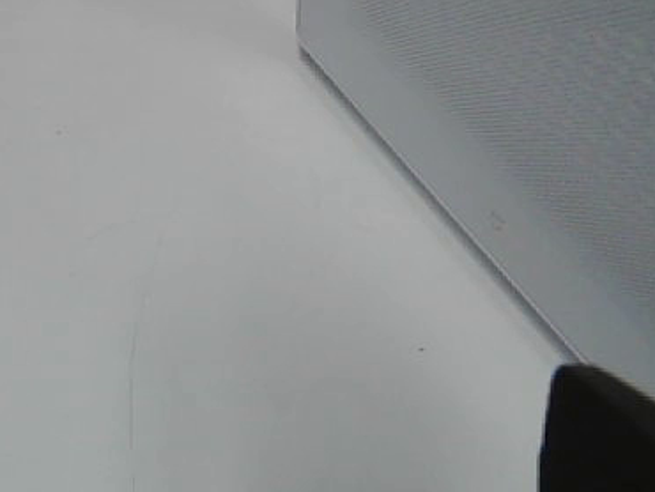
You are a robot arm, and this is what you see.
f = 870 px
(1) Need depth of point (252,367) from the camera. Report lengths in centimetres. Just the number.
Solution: 40.7
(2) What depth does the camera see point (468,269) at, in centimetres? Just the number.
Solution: 44.9
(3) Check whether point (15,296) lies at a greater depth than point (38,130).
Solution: No
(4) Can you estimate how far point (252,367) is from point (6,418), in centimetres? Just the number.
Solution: 11.4
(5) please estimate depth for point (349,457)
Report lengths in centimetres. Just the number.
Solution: 38.6
